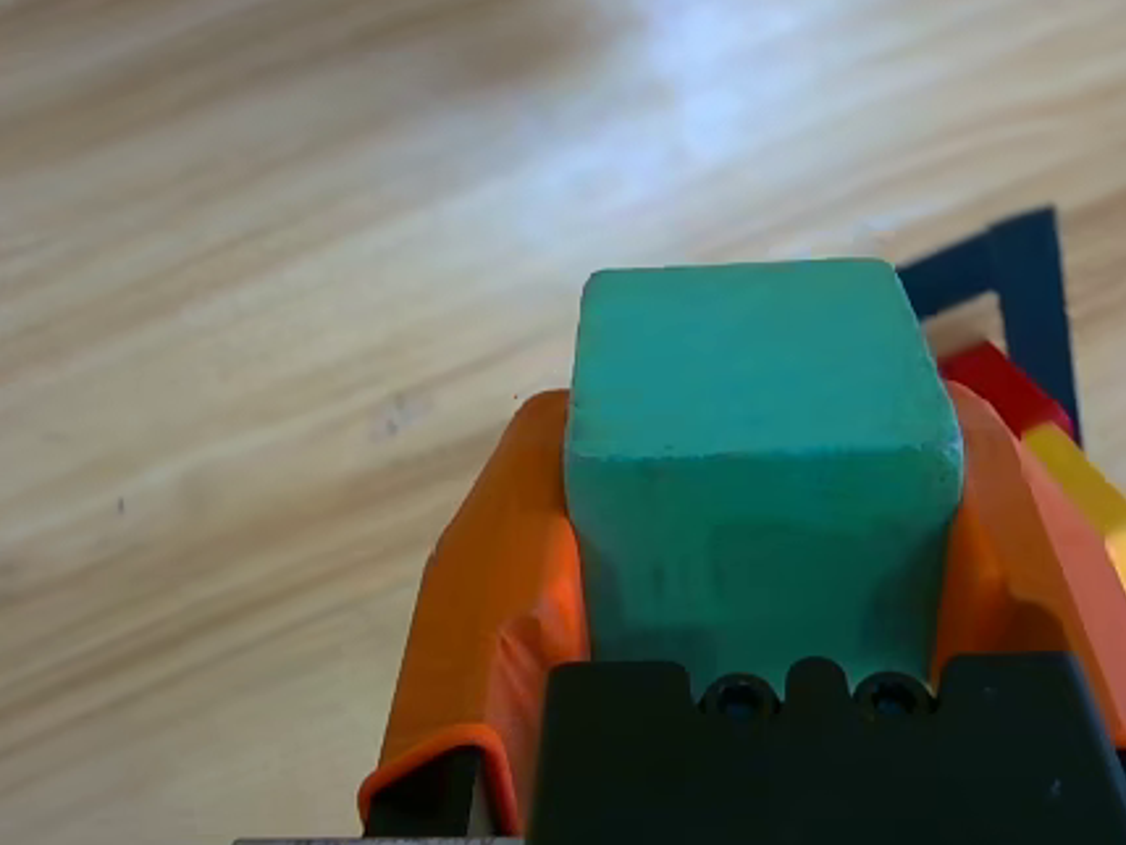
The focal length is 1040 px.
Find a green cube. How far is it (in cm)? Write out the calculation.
Pixel: (762, 450)
Endpoints: (565, 482), (961, 469)
Size in the image = √((961 − 565)² + (482 − 469)²) = 396 px
Actual size ≈ 4.1 cm
Depth = focal length × actual size ÷ size in the image = 1040 × 4.1 ÷ 396 = 10.8 cm
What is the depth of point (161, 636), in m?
0.277
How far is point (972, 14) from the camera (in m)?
0.242
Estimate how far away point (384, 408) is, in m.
0.258
